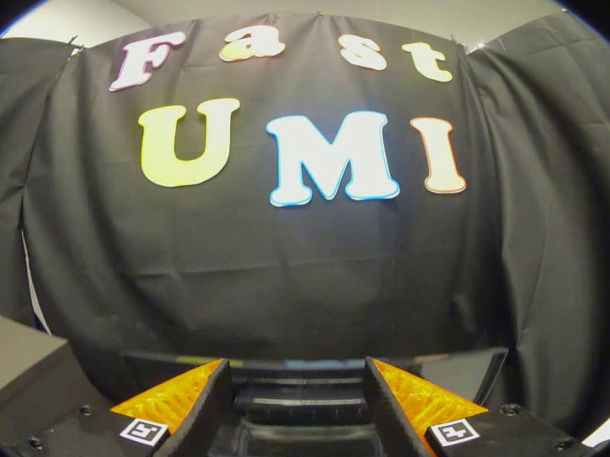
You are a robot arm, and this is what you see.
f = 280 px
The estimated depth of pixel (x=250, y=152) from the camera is 76.4 centimeters.
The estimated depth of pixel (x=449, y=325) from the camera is 79.4 centimeters.
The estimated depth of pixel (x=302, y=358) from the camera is 73.0 centimeters.
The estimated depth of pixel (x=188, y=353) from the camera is 71.4 centimeters.
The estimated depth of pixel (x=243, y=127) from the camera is 77.2 centimeters.
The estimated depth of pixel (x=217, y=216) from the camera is 74.3 centimeters.
